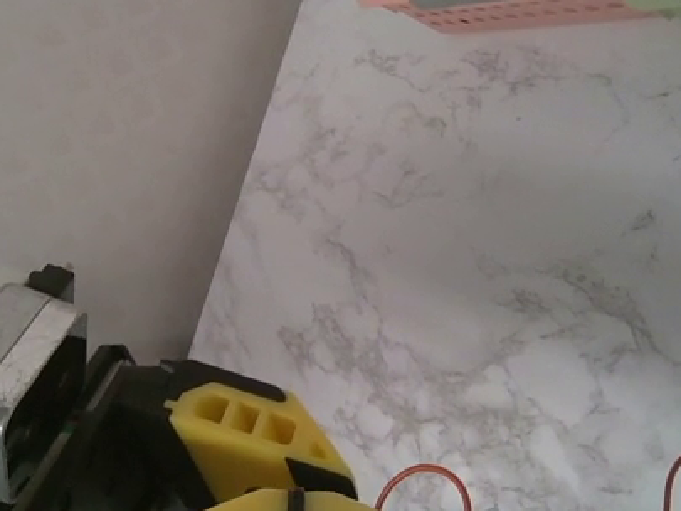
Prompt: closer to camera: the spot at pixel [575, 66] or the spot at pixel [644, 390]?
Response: The spot at pixel [644, 390]

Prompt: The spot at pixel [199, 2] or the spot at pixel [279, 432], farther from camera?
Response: The spot at pixel [199, 2]

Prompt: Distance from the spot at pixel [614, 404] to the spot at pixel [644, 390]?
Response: 1.7 centimeters

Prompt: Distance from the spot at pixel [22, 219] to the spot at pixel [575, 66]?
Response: 54.1 centimeters

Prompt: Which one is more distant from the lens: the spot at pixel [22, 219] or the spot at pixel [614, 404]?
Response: The spot at pixel [22, 219]

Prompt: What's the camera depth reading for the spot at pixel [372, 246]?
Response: 53.6 centimeters

